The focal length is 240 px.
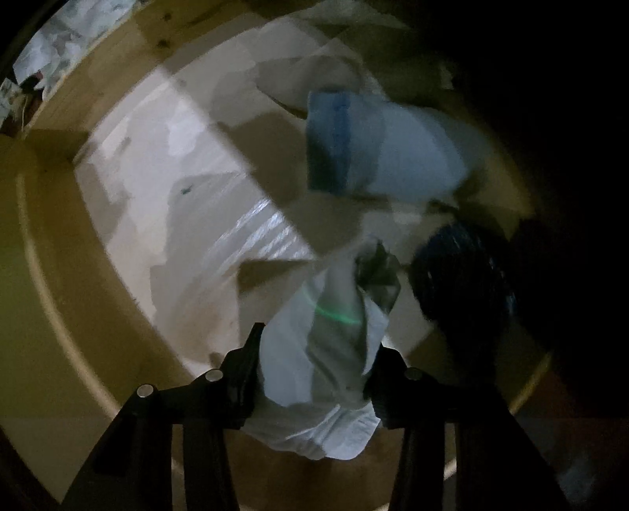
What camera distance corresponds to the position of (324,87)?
0.112m

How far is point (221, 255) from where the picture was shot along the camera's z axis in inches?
4.64

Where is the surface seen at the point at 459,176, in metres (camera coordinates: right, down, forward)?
(0.071, -0.044, 0.097)

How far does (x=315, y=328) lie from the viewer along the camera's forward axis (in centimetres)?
8.6

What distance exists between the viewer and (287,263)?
12.1 centimetres

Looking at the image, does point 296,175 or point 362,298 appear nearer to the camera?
point 362,298

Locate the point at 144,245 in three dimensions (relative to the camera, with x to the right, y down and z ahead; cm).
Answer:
(-9.6, -1.2, 11.4)

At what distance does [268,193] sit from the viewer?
11.8cm

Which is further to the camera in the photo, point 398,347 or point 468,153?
point 398,347

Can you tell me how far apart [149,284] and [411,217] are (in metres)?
0.151

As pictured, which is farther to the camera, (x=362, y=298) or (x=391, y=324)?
(x=391, y=324)

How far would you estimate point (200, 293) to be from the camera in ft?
0.385

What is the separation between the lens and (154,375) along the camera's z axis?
0.378ft

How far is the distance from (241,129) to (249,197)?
0.138 feet

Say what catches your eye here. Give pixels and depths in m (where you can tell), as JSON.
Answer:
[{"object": "blue-banded roll", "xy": [373, 153]}, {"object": "dark roll", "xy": [459, 275]}, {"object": "white rolled underwear", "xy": [315, 362], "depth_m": 0.082}]

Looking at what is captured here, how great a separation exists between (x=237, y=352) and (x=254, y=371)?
0.012 m

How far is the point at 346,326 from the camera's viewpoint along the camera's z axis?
0.275 ft

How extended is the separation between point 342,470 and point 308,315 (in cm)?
11.8
